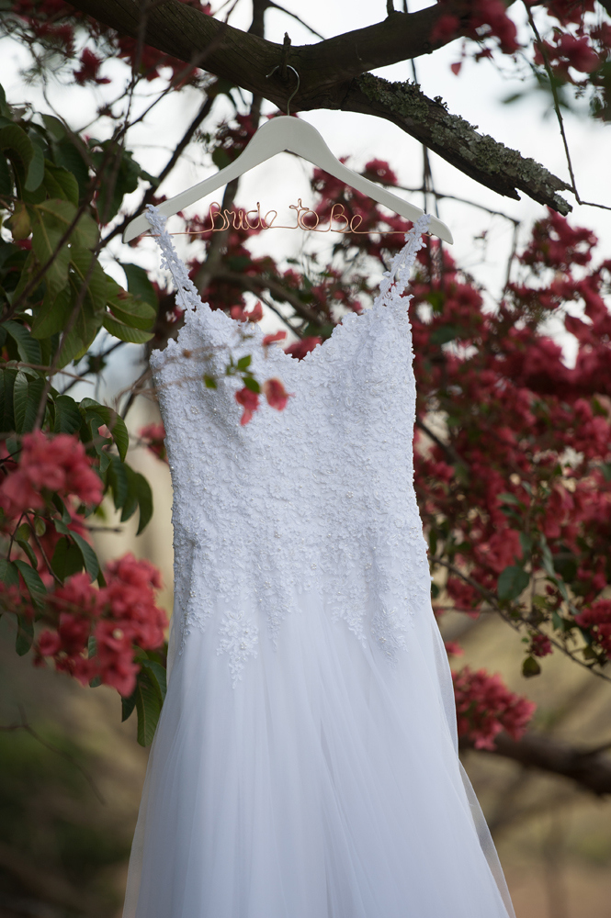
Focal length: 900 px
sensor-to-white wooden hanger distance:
121 centimeters
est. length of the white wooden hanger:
42 centimeters
